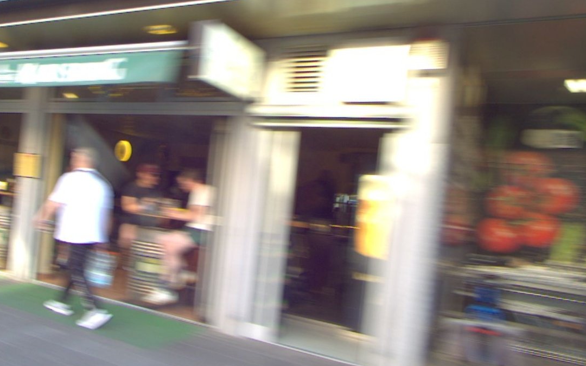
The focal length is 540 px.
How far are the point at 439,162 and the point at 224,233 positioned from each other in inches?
87.3

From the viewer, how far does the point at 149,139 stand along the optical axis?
16474 mm

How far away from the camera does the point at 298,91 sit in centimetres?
542

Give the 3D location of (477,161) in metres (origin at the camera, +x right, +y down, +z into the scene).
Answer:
(2.27, -0.24, 7.15)

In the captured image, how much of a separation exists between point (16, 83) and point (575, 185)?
260 inches

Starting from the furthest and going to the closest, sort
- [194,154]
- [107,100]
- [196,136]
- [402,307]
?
[194,154] > [196,136] > [107,100] > [402,307]

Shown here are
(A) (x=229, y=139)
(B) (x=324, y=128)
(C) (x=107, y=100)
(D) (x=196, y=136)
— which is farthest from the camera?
(D) (x=196, y=136)

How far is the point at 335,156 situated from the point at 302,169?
0.94m

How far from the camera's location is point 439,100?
484 centimetres

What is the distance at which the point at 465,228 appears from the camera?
7.55 m

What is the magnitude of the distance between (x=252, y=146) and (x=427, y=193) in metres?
1.77

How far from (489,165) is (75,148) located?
1030cm

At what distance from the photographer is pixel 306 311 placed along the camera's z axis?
7.03 m

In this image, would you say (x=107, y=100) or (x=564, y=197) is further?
(x=564, y=197)

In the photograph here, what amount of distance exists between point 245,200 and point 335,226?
4434 mm

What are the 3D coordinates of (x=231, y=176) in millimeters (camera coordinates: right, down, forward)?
(-652, -68, 5631)

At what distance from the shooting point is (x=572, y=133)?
23.6 feet

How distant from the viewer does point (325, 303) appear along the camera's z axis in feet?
25.6

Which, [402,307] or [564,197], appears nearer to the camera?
[402,307]

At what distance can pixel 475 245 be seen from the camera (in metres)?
7.51

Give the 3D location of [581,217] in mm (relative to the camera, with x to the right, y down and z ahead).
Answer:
(3441, 416, 7072)

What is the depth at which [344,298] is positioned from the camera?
29.4 feet

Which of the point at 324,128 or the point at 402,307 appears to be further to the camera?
the point at 324,128
